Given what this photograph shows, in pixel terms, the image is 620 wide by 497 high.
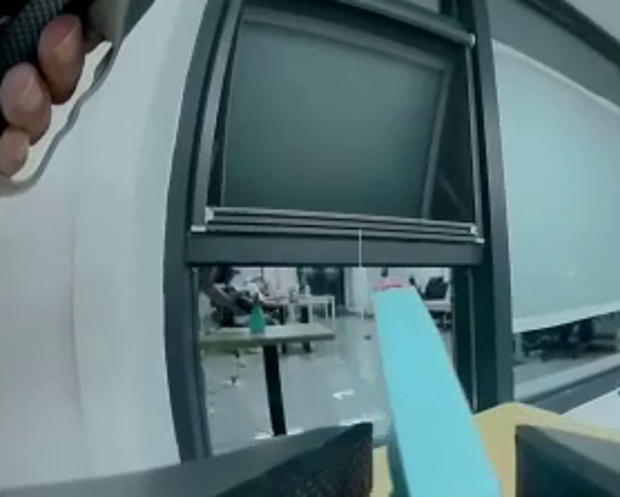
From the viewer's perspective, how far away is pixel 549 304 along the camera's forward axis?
3.723 feet

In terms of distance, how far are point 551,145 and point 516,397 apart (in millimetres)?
1171

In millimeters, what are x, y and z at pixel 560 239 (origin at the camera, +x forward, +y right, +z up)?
(1190, 1074, 51)

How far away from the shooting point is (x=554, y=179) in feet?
4.01

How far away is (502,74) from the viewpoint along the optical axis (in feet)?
4.04

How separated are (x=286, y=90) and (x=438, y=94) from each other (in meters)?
0.59

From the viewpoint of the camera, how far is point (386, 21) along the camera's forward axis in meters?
1.07

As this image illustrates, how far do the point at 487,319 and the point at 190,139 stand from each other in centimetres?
101.1

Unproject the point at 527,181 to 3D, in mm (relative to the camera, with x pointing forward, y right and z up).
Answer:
(1190, 881, 299)

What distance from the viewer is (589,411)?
3.193 ft

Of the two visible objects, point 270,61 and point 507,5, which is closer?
point 270,61

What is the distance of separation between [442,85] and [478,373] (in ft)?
3.71

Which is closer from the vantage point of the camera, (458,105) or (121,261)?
(121,261)

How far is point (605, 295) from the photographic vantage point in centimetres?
121.3

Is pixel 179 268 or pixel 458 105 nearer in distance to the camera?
pixel 179 268

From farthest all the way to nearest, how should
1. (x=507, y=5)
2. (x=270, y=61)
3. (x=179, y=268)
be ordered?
(x=507, y=5) > (x=270, y=61) > (x=179, y=268)

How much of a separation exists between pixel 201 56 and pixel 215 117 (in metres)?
0.17

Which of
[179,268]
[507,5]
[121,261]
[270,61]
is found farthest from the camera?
[507,5]

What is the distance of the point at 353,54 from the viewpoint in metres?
1.16

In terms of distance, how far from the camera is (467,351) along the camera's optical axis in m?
1.06

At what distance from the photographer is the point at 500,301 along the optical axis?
95.4cm

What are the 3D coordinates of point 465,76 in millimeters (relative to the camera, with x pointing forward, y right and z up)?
(1093, 533, 659)

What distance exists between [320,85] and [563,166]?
114.1 centimetres
